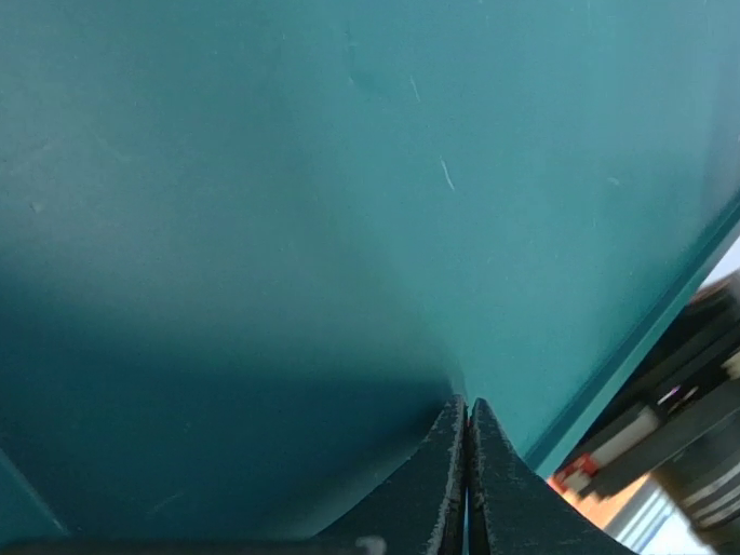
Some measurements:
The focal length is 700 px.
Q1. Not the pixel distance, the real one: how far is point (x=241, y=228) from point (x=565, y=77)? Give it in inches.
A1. Roughly 3.3 inches.

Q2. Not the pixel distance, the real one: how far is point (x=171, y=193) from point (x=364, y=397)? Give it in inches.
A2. Roughly 2.1 inches.

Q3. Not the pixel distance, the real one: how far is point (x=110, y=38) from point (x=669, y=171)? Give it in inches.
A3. Roughly 6.6 inches.

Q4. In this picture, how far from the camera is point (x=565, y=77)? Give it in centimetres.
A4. Roughly 14.9 centimetres.

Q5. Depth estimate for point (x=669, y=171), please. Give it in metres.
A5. Roughly 0.201 metres.

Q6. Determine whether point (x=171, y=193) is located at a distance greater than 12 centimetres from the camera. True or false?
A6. False.

